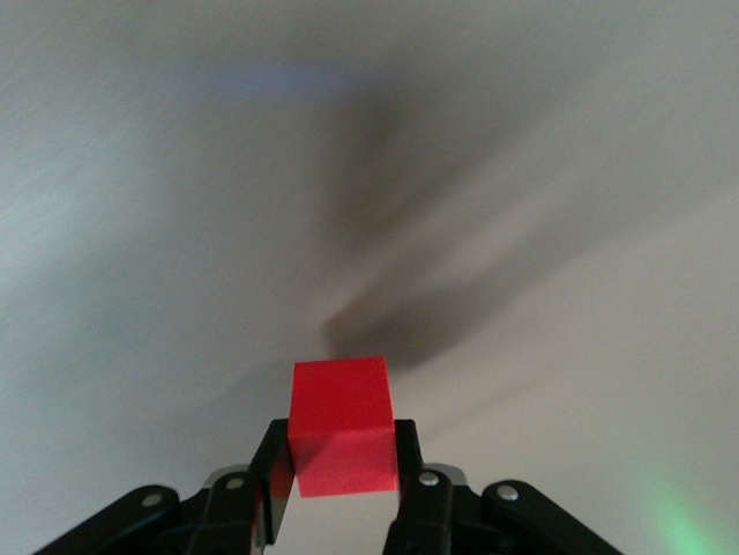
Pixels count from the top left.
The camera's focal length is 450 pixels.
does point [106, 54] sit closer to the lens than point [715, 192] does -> Yes.
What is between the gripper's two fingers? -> A cube is held between the two gripper fingers.
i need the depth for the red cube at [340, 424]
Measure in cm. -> 14.3
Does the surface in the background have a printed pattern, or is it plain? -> It is plain, with only soft shadows and patches of light on it.
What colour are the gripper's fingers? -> Black
